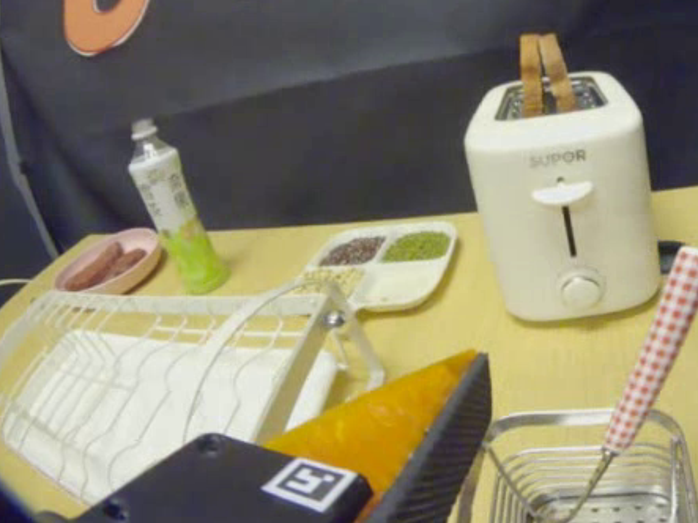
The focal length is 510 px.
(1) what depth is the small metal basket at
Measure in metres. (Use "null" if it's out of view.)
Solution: 0.204
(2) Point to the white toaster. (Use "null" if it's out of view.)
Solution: (564,216)
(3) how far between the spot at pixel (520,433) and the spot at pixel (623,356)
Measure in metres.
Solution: 0.095
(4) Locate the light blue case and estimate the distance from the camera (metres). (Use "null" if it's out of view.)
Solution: null
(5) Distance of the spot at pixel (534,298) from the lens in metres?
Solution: 0.345
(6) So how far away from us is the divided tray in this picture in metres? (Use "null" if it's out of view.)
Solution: 0.508
